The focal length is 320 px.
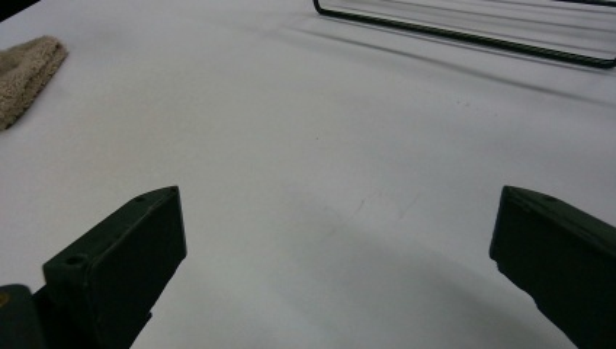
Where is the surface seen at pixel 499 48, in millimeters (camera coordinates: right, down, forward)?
(116, -76, 189)

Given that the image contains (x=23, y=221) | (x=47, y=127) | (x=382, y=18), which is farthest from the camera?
(x=47, y=127)

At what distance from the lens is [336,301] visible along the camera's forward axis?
4.97 inches

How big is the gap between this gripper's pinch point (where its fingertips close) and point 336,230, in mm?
38

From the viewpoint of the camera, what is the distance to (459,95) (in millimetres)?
174

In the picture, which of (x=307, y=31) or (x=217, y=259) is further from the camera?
(x=307, y=31)

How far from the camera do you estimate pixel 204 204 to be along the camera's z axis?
0.563 feet

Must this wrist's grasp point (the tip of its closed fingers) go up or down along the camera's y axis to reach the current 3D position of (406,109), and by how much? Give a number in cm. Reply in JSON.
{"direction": "up", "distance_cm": 4.3}

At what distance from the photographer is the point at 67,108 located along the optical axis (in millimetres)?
270

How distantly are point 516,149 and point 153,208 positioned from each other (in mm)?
154

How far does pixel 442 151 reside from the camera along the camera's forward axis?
15.6 cm

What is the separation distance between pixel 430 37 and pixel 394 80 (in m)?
0.048

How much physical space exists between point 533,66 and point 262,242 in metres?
0.176

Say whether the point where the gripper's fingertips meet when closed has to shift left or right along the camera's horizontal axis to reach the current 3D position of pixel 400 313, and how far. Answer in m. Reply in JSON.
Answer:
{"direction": "right", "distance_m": 0.026}

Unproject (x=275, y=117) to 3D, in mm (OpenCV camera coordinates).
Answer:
(-20, -36, 200)

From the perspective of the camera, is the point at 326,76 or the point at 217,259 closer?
the point at 217,259

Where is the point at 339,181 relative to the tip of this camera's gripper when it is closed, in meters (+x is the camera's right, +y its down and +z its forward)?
(0.007, -0.003, 0.048)

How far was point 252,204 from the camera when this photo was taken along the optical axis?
0.538 feet

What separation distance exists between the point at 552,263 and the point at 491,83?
0.134 m

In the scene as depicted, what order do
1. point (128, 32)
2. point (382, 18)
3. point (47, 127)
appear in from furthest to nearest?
point (128, 32) → point (47, 127) → point (382, 18)

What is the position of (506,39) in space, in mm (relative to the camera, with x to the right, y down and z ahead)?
(122, -82, 192)

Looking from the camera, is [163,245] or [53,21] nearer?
[163,245]

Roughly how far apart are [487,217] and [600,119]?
0.248 feet

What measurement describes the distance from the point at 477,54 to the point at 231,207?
0.558 feet

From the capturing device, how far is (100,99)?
0.264m

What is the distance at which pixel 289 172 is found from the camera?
17.1 centimetres

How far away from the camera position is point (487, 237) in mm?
127
